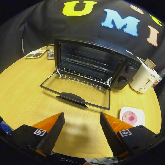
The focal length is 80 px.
**Question:** How far into the scene is the small white plate near (139, 113), counting from the camera? In mm, please. No need to be exact. Number only.
**Answer:** 247

**Question:** Which is further off, the round pink slice near (129, 117) or the spot at (70, 77)?
**Answer:** spot at (70, 77)

**Question:** I want to know how far the wooden table near (23, 96) is from the spot at (144, 99). In mm, please. No need to be exact. Number only.
**Answer:** 652

**Question:** The spot at (144, 99) vs the wooden table near (23, 96), which is nearer the lens?
**Answer:** wooden table near (23, 96)

**Question:** Who's closer to the camera, the spot at (65, 89) or the spot at (87, 81)?
**Answer:** spot at (65, 89)

**Question:** What's the extra depth of the white toaster near (143, 80) beyond the spot at (135, 60)? In mm, please. No need to be exact. Number only.
**Answer:** 95

